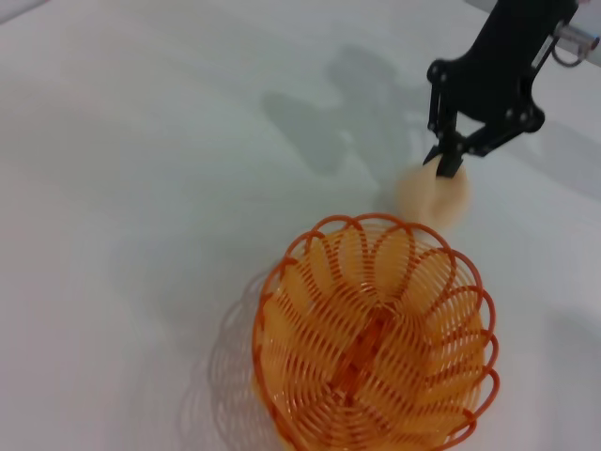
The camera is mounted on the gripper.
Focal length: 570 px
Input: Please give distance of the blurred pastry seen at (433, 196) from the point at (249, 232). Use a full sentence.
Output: The actual distance between the blurred pastry seen at (433, 196) and the point at (249, 232) is close to 145 millimeters.
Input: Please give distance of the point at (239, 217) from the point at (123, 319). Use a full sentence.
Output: The actual distance between the point at (239, 217) and the point at (123, 319) is close to 115 millimeters.
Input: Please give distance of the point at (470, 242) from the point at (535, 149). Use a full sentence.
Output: The actual distance between the point at (470, 242) and the point at (535, 149) is close to 193 millimeters.
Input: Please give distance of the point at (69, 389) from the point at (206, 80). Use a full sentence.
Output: The actual distance between the point at (69, 389) and the point at (206, 80) is close to 302 millimeters.
